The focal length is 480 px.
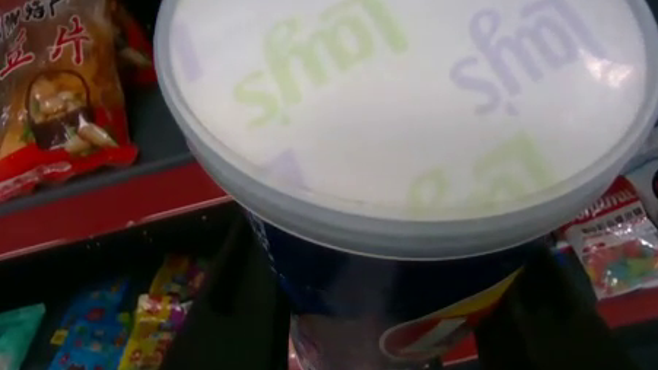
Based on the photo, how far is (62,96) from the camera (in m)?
0.433

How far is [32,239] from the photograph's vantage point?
437 mm

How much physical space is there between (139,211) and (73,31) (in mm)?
189

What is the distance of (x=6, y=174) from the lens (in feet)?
1.454

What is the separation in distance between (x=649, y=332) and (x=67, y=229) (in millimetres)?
1061

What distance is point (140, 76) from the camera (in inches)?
21.12

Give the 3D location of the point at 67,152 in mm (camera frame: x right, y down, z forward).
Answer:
(-235, -29, 431)

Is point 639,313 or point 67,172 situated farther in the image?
point 639,313

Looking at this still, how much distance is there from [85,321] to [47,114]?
52.7 cm

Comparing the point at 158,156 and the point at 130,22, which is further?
the point at 130,22

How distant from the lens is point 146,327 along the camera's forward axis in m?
0.780

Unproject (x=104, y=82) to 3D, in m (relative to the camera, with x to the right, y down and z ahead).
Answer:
(-0.212, -0.097, 0.453)

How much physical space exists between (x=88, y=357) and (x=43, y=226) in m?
0.453

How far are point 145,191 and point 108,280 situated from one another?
0.557 m

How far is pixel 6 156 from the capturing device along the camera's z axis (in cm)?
44.3

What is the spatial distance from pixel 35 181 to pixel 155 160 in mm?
126

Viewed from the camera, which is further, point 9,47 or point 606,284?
point 606,284

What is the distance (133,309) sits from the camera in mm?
829

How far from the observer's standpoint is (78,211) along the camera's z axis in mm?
426

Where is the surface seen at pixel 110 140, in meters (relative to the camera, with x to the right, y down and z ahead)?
(-0.194, -0.039, 0.425)

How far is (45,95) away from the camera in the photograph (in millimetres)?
437
